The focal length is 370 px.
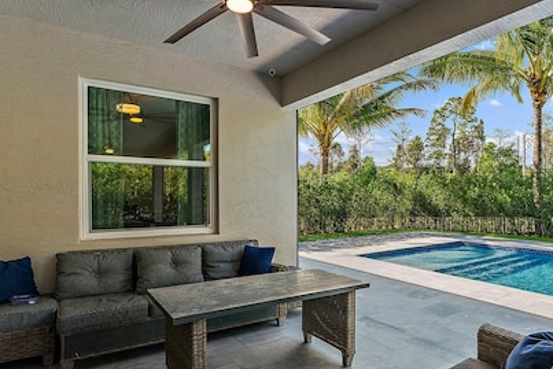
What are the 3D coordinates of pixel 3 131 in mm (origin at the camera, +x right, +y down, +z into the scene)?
(-2456, -484, 3807)

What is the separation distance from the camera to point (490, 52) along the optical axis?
802cm

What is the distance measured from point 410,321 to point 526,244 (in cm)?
676

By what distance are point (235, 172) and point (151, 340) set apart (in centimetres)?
221

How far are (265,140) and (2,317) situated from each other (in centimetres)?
322

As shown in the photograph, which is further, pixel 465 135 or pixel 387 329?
pixel 465 135

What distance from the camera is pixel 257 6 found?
2524mm

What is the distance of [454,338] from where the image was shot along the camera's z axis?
331 centimetres

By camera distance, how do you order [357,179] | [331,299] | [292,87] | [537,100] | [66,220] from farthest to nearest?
[357,179]
[537,100]
[292,87]
[66,220]
[331,299]

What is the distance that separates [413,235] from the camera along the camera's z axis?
1136 centimetres

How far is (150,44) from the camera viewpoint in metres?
4.38

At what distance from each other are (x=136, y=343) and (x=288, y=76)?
3.62 meters

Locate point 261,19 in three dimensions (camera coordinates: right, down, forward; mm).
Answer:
(-113, -1559, 3583)

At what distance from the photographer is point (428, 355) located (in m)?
3.01

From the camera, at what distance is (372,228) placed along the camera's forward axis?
1201cm

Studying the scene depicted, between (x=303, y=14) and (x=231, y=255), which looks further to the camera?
(x=231, y=255)

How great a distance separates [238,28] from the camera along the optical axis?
378cm

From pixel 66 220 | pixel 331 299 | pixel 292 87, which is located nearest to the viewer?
pixel 331 299

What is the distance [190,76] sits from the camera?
4.66m

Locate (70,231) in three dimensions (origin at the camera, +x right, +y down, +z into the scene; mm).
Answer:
(-2027, 478, 4046)

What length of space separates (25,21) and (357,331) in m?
4.41

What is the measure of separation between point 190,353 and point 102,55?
327 cm
